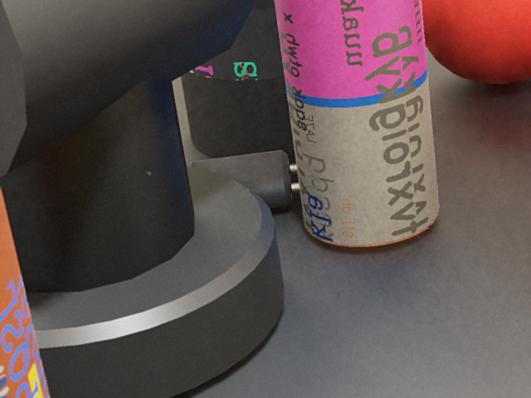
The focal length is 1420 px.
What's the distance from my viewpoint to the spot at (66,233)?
45.4 cm
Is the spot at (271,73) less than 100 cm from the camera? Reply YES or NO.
YES
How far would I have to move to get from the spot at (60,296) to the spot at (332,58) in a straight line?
12.8 cm
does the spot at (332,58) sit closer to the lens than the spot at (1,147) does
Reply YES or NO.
NO
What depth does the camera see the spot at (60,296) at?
46.2 cm
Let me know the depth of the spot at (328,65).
50.2 cm
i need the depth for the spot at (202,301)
45.3 cm
